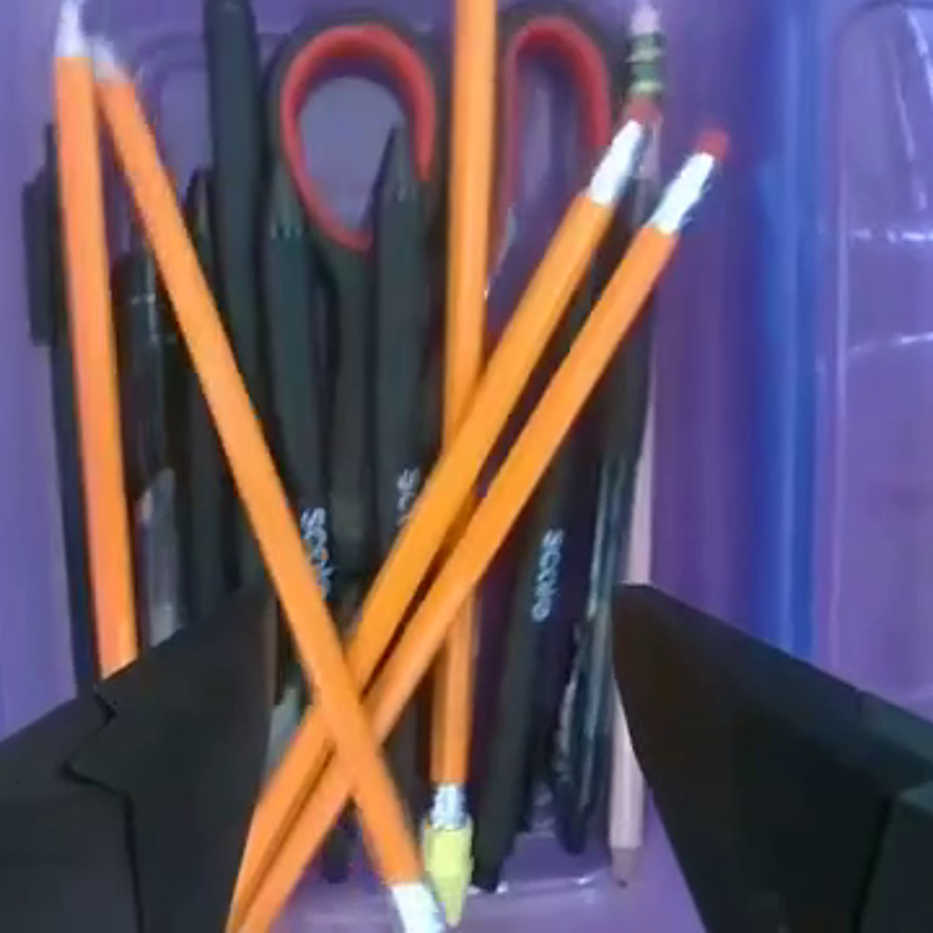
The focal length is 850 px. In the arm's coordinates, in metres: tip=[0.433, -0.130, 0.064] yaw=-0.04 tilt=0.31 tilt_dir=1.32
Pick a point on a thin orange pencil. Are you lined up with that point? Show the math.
Thin orange pencil: at (79, 107)
Spot straight below the gripper: (410, 558)
Error right in the picture ≈ -0.059 m
Error up in the picture ≈ 0.081 m
Picture right, in the arm's axes = (cos(yaw), sin(yaw)) = (cos(-0.04), sin(-0.04)) = (0.999, -0.040)
Picture up, in the arm's axes = (-sin(yaw), cos(yaw)) = (0.040, 0.999)
Move = error right × picture right + error up × picture up = -0.059 × (0.999, -0.040) + 0.081 × (0.040, 0.999) = (-0.056, 0.083) m
Target = tip + move = (0.433, -0.130) + (-0.056, 0.083) = (0.377, -0.047) m
Distance to move = √((-0.056)² + 0.083²) = 0.100 m
Lined up (within 0.02 m)? 0.100 ≥ 0.02, so no
